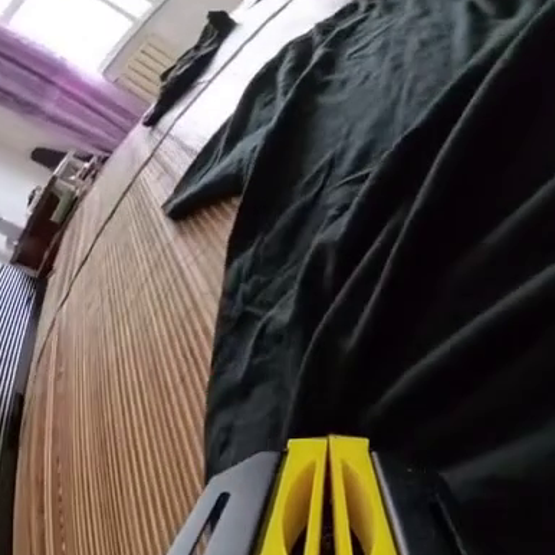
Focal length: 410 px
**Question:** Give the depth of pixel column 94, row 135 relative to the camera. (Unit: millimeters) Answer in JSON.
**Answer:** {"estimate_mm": 4558}

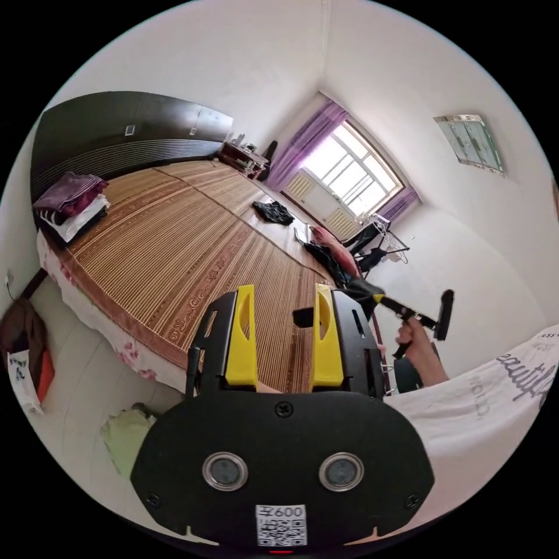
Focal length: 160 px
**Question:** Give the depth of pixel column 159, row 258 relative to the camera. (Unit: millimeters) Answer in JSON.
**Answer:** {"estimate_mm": 690}

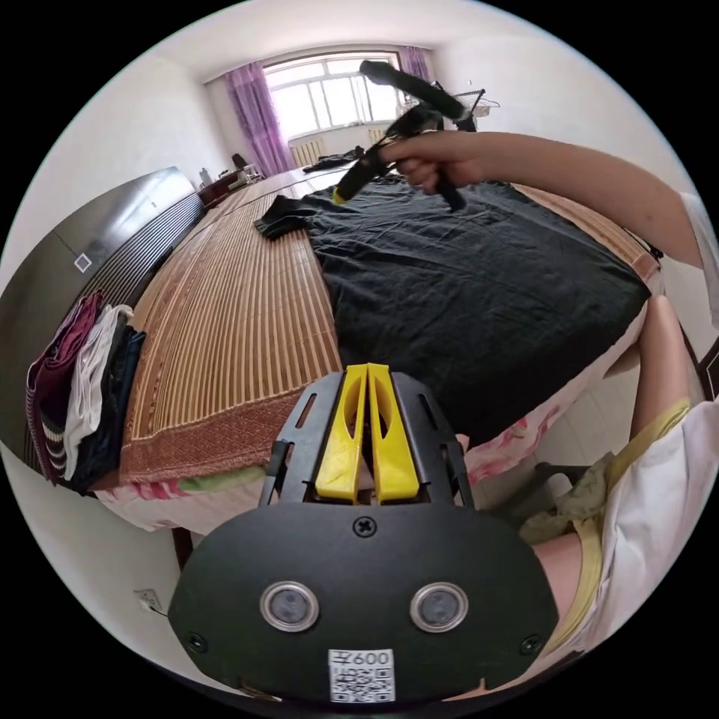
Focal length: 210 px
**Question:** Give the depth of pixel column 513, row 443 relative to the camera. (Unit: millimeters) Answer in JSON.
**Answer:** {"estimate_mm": 239}

